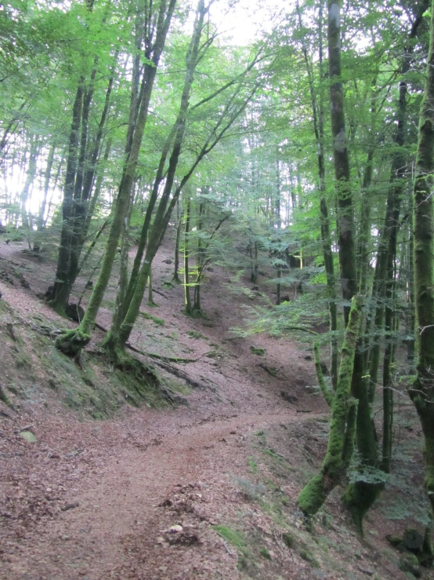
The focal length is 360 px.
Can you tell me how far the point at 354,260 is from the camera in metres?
7.14

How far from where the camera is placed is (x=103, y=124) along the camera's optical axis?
12.2 meters

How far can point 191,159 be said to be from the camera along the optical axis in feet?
44.8

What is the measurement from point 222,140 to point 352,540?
38.2 feet

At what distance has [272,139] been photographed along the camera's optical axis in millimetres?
12852

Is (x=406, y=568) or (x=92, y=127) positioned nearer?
(x=406, y=568)

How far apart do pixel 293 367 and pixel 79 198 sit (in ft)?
42.5

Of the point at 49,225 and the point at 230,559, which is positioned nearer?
the point at 230,559

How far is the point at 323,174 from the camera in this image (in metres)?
9.77

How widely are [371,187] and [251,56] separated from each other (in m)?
7.79

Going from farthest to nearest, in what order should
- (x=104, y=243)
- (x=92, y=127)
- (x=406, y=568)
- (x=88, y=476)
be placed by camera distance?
1. (x=104, y=243)
2. (x=92, y=127)
3. (x=406, y=568)
4. (x=88, y=476)

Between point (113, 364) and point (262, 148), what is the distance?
8096 millimetres

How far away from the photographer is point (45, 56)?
197 inches

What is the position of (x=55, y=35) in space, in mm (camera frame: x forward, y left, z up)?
(4785, 2148, 3370)

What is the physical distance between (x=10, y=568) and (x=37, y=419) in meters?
3.91

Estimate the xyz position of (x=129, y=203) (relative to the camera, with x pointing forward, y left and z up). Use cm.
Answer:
(1045, 253, 250)

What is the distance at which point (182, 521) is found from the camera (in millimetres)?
3926

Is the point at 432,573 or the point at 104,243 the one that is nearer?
the point at 432,573

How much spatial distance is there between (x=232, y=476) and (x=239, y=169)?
777 inches

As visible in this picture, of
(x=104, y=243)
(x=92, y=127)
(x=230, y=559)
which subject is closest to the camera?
(x=230, y=559)

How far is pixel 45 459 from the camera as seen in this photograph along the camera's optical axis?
5.24 m

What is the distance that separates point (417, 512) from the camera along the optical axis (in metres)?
8.42

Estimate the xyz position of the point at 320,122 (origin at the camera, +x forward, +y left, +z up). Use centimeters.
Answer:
(1028, -296, 476)
